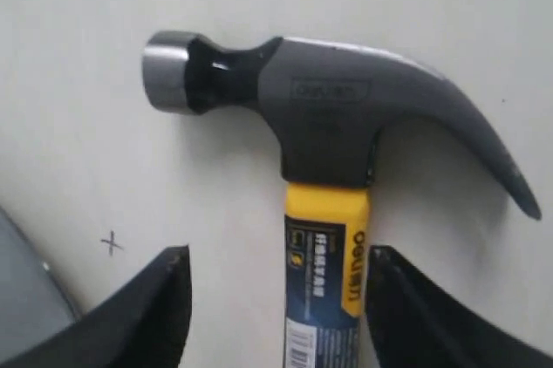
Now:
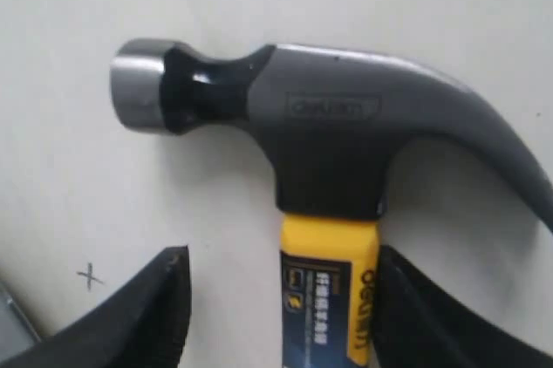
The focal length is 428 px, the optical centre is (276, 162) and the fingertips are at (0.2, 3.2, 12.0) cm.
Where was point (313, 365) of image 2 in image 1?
[312, 316]
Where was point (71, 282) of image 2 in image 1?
[95, 248]
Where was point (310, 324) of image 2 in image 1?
[309, 279]
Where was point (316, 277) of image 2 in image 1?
[315, 238]
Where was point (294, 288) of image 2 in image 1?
[296, 247]
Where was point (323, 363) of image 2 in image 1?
[320, 313]
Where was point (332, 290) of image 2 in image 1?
[329, 248]
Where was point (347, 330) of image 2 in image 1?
[342, 284]
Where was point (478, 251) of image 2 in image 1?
[453, 218]
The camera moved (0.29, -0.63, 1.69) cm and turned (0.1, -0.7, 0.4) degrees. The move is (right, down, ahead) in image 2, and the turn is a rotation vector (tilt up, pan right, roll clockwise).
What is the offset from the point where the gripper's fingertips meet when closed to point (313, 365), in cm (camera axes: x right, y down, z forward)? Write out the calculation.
In image 1: (312, 316)
Lens distortion: small
Corrected for the turn = (312, 316) rotated by (-0.1, 0.7, -0.4) degrees = (318, 317)
Parallax in y = 317 - 365 = -48 px
Pixels from centre = 317 - 162 = 155 px
Depth = (focal length * move down - pixels from centre * move ahead) / parallax = (428 * (-0.63) - 155 * 1.69) / (-48) = (-269.64 - 261.95) / (-48) = -531.59 / (-48) = 11.1 cm
Right of the camera = (x - centre x) * depth / focal length = (313 - 276) * 11.1 / 428 = 1.0 cm
Down from the camera = (y - centre y) * depth / focal length = (365 - 162) * 11.1 / 428 = 5.3 cm
From the fingertips = (right, down, depth) - fingertips = (1.0, 5.3, 11.1) - (0.2, 3.2, 12.0) = (0.8, 2.1, -0.9) cm
Would the fingertips close on that exact spot? maybe
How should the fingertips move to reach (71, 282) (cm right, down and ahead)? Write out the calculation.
In image 1: (95, 248)
Lens distortion: small
Corrected for the turn = (95, 248) rotated by (-0.1, 0.7, -0.4) degrees = (102, 250)
Parallax in y = 250 - 282 = -32 px
Pixels from centre = 250 - 162 = 88 px
Depth = (focal length * move down - pixels from centre * move ahead) / parallax = (428 * (-0.63) - 88 * 1.69) / (-32) = (-269.64 - 148.72) / (-32) = -418.36 / (-32) = 13.1 cm
Right of the camera = (x - centre x) * depth / focal length = (71 - 276) * 13.1 / 428 = -6.3 cm
Down from the camera = (y - centre y) * depth / focal length = (282 - 162) * 13.1 / 428 = 3.7 cm
From the fingertips = (right, down, depth) - fingertips = (-6.3, 3.7, 13.1) - (0.2, 3.2, 12.0) = (-6.5, 0.5, 1.1) cm
Would the fingertips close on that exact spot? no
